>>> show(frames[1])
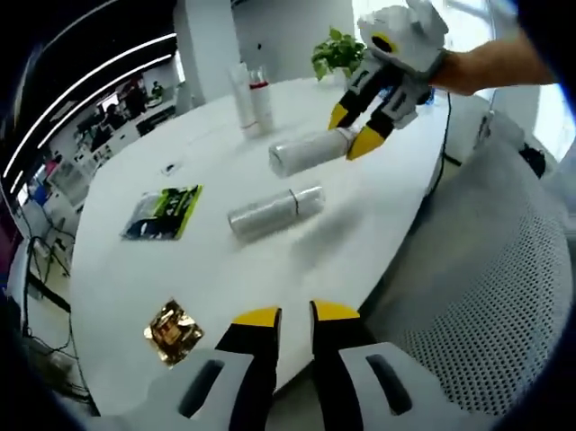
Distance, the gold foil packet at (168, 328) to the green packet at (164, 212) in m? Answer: 0.194 m
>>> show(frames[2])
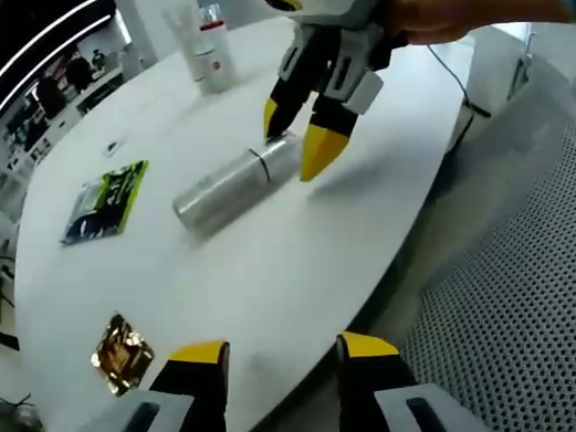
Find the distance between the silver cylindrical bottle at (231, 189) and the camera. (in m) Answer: 0.185 m
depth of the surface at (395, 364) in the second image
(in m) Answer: 0.071 m
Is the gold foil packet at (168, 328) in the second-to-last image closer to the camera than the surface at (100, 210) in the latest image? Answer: Yes
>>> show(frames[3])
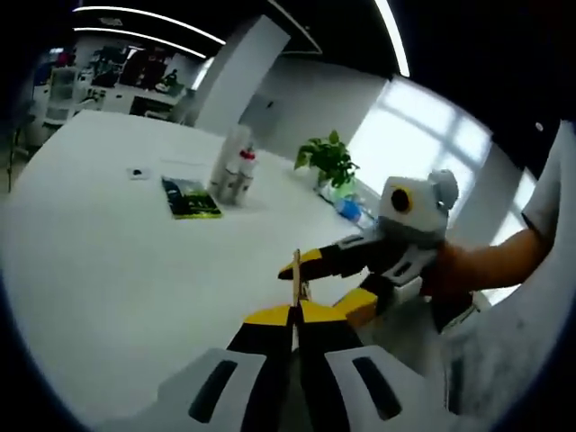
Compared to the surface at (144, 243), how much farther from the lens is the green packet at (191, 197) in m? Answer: 0.160 m
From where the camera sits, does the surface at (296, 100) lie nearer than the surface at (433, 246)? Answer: No
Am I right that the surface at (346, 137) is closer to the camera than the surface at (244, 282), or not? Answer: No
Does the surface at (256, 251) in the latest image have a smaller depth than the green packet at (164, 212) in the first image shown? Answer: No
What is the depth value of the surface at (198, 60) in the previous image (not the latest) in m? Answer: 0.301 m
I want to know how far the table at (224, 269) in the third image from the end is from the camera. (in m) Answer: 0.199 m
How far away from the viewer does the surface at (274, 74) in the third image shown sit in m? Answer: 2.939 m
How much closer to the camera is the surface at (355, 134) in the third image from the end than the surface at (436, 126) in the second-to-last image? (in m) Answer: 0.045 m
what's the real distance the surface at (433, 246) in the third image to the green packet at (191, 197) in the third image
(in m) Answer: 0.438 m
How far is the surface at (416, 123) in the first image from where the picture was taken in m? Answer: 0.475 m
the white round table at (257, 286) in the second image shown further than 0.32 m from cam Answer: No
